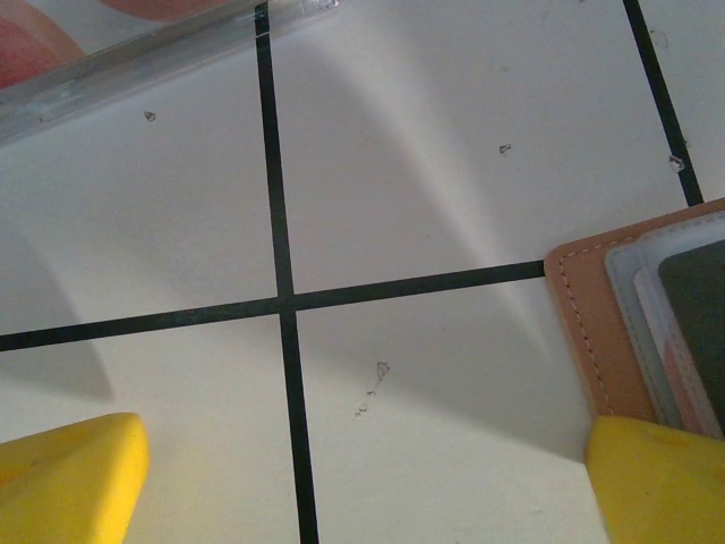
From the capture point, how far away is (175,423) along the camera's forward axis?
101 mm

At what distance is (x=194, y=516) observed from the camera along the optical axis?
0.317 ft

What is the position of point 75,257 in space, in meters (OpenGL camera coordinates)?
(-0.072, 0.004, -0.112)

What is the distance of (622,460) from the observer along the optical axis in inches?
3.25

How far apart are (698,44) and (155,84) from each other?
0.471 ft

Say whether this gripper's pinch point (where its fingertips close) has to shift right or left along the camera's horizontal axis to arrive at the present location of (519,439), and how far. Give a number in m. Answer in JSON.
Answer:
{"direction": "right", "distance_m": 0.033}

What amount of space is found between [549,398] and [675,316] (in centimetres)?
3.2

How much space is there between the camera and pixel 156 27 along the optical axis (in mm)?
113

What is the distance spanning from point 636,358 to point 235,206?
99 millimetres

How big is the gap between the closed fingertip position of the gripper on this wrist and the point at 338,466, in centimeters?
1.0

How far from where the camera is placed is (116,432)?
0.273 ft

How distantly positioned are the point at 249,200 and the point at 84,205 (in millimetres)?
44

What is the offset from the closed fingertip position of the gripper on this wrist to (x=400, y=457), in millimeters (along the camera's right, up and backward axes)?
(7, -5, -3)

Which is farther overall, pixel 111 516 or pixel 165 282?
pixel 165 282

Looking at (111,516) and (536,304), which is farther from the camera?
(536,304)

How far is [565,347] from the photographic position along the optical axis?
100 mm

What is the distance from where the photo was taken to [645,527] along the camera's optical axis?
3.02 inches

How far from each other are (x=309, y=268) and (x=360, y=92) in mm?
49

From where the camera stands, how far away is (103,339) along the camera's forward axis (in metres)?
0.11

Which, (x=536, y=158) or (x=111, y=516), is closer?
(x=111, y=516)

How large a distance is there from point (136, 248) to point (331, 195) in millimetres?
51

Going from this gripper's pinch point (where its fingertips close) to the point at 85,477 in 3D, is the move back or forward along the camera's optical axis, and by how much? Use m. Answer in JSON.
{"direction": "back", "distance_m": 0.019}

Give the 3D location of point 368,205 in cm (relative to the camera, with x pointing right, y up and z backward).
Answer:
(0.2, 1.7, -11.0)

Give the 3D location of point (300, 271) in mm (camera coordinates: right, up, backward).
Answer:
(-14, 1, -108)

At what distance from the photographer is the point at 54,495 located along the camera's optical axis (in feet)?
0.22
